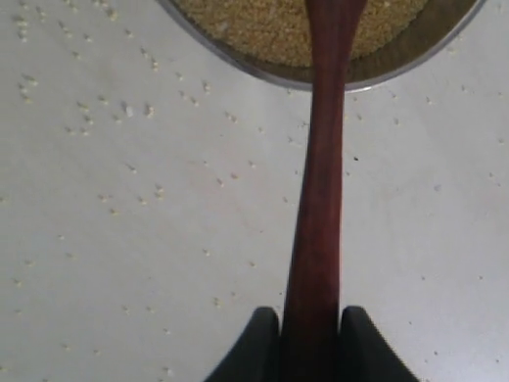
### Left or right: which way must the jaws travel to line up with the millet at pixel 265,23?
left

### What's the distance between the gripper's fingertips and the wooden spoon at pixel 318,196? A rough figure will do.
4 cm

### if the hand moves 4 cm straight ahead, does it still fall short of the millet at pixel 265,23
yep

